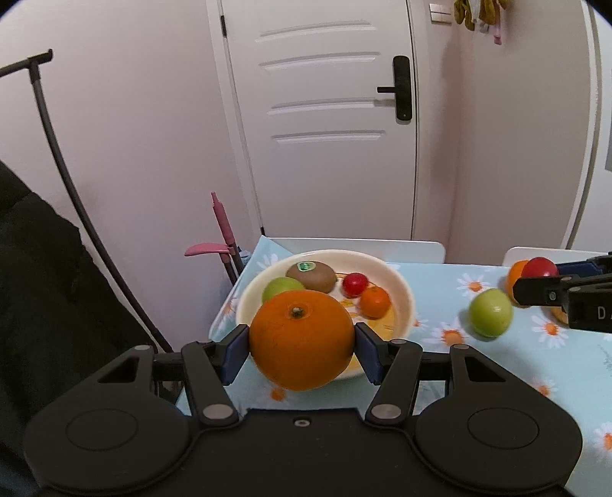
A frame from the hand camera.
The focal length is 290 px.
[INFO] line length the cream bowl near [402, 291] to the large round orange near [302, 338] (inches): 9
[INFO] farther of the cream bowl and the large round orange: cream bowl
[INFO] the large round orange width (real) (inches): 2
